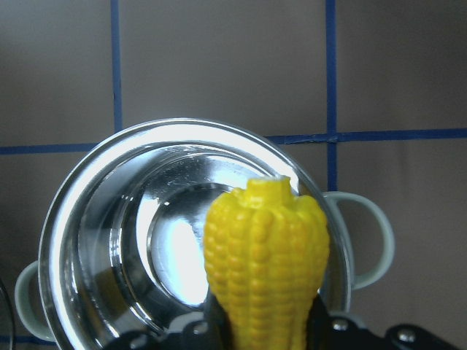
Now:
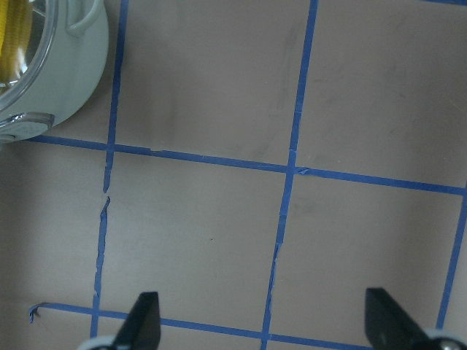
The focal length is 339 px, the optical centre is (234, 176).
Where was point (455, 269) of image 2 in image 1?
out of view
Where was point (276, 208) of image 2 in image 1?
out of view
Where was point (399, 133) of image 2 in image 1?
out of view
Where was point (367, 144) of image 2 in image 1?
out of view
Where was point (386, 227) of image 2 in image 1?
out of view
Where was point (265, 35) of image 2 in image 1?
out of view
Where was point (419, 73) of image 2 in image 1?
out of view
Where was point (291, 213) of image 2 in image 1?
out of view
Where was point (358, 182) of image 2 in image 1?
out of view
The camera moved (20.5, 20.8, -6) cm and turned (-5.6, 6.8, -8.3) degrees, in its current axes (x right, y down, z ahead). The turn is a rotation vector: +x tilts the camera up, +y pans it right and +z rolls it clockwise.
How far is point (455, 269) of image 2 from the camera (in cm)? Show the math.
Same point in image 1: out of view, so can't triangulate
Depth ~ 45.8 cm
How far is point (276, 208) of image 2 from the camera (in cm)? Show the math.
Same point in image 1: out of view, so can't triangulate
Depth ~ 45.8 cm
